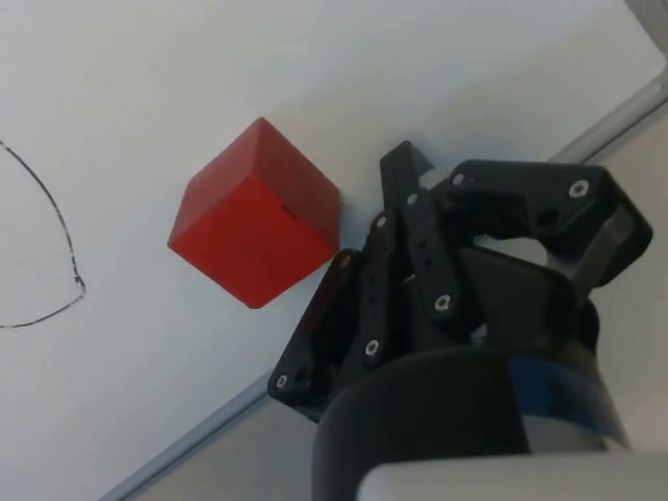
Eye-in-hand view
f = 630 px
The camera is 0.248 meters above the work surface.
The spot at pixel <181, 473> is 0.000 meters above the work surface.
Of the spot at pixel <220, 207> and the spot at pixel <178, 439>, the spot at pixel <178, 439> is lower.
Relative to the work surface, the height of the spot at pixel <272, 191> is 0.050 meters.
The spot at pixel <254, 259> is 0.052 meters above the work surface.
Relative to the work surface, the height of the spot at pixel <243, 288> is 0.052 meters.
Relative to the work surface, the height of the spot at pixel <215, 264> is 0.052 meters.
